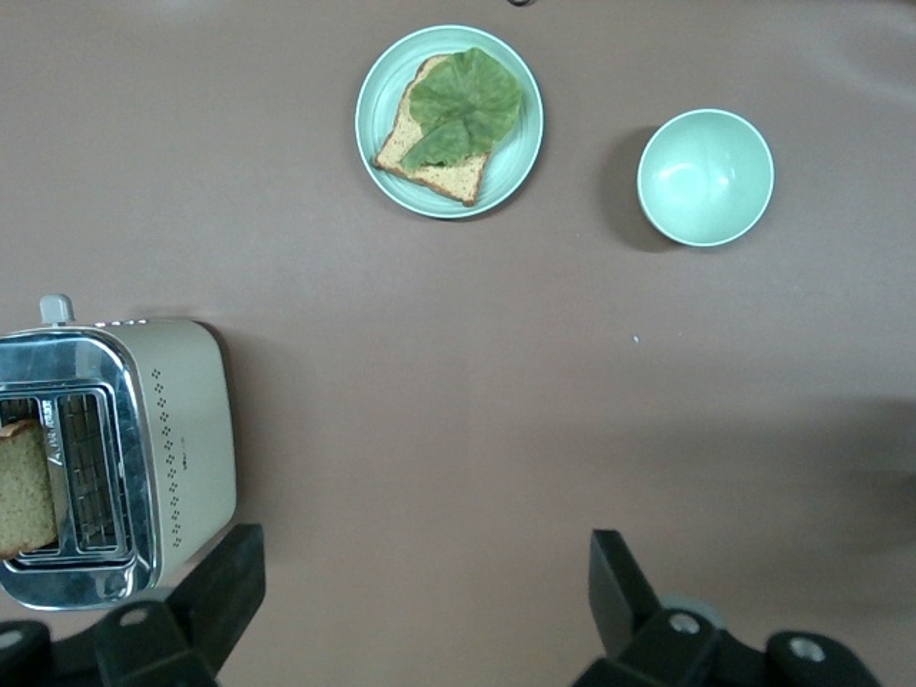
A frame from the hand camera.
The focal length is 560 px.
If you stood behind the lens, would the leaf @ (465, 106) be on your right compared to the toaster?
Answer: yes
Measuring horizontal pixel position from the image's left edge, is the toaster farther from that edge than the leaf?
Answer: no
Treated as a south-up map, would the leaf lie to the south of the toaster?
Answer: yes
Scanning this image right to left, as in Arabic, would you reach the pale green bowl @ (704, 178) before or after the centre?
Answer: before
